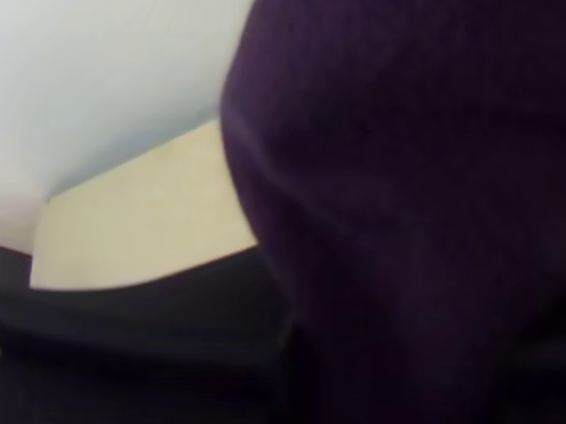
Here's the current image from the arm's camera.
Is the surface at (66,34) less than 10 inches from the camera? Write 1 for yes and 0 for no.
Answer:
0
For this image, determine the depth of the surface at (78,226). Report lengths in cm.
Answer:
Looking through the camera, the surface at (78,226) is about 89.4 centimetres away.
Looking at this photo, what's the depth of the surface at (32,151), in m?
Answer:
Along the camera's viewing axis, the surface at (32,151) is 0.902 metres out.
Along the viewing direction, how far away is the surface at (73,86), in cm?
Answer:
Measured from the camera, the surface at (73,86) is 67.3 centimetres away.
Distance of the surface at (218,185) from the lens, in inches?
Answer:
The depth of the surface at (218,185) is 22.8 inches.
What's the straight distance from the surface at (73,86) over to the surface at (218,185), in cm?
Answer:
The surface at (73,86) and the surface at (218,185) sit about 27.4 centimetres from each other.
